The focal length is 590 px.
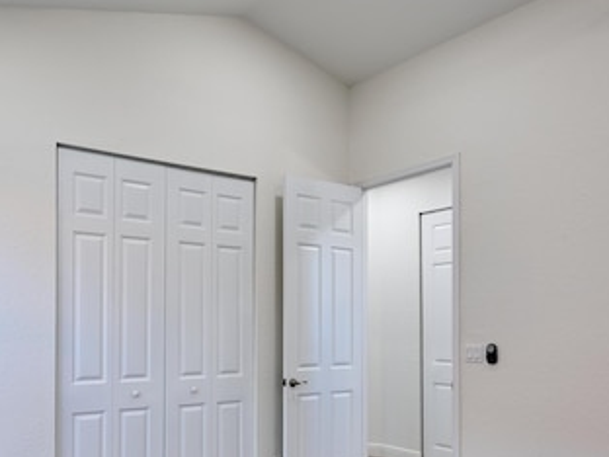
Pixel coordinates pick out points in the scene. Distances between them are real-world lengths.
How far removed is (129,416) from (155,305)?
69 centimetres

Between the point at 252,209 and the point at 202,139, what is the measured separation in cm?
59

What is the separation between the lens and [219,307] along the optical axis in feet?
12.4

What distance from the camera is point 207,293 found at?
147 inches

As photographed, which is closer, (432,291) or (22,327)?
(22,327)

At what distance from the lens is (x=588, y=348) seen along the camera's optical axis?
11.0ft

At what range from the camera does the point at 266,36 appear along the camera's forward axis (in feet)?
14.3

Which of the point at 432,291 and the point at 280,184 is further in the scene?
the point at 432,291

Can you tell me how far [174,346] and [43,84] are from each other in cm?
168

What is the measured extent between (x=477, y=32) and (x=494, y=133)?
0.67m

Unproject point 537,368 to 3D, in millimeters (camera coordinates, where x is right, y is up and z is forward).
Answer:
(1276, -808, 3535)

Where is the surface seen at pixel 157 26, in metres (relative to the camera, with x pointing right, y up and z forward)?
(-0.93, 1.22, 3.73)

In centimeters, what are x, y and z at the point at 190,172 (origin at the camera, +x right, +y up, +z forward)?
(-74, 35, 377)

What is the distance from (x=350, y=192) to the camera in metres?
4.55

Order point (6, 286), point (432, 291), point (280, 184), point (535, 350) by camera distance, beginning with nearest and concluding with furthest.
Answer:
point (6, 286) < point (535, 350) < point (280, 184) < point (432, 291)

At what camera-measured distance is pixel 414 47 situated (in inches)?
172

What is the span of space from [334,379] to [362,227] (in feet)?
3.82

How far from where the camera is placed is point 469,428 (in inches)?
148

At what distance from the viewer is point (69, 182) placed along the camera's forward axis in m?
3.18

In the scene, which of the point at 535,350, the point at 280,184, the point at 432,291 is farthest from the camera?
the point at 432,291

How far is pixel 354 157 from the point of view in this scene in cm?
480

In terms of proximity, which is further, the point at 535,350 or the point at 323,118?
the point at 323,118

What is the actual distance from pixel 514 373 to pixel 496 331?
0.89 ft
